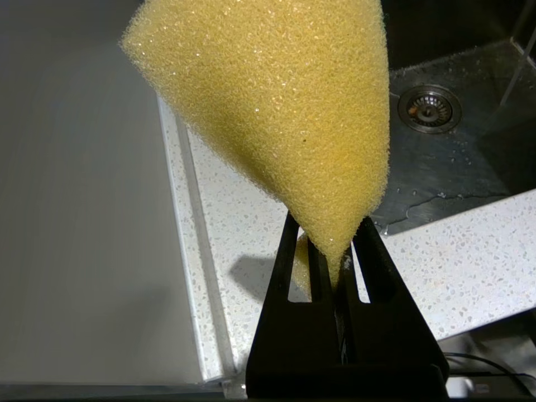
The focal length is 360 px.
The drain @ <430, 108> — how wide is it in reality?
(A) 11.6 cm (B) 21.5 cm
(A)
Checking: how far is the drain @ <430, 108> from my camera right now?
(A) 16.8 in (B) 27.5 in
(B)
